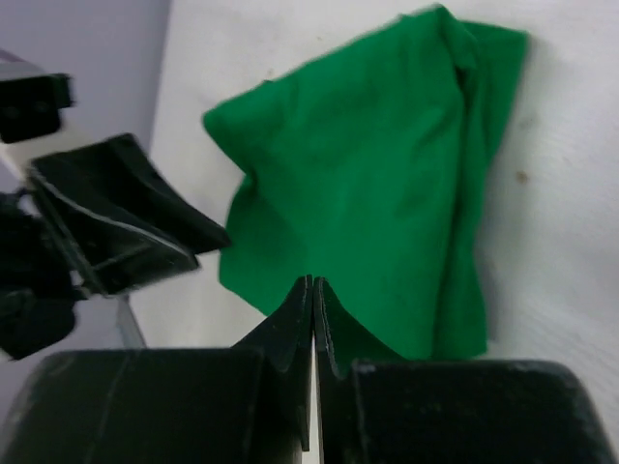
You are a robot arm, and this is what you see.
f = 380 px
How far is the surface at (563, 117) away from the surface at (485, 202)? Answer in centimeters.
roughly 5.2 cm
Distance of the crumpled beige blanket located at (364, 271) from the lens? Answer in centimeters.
I don't see the crumpled beige blanket anywhere in the frame.
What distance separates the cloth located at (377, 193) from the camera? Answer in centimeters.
roughly 24.0 cm
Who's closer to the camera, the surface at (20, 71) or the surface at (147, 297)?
the surface at (20, 71)
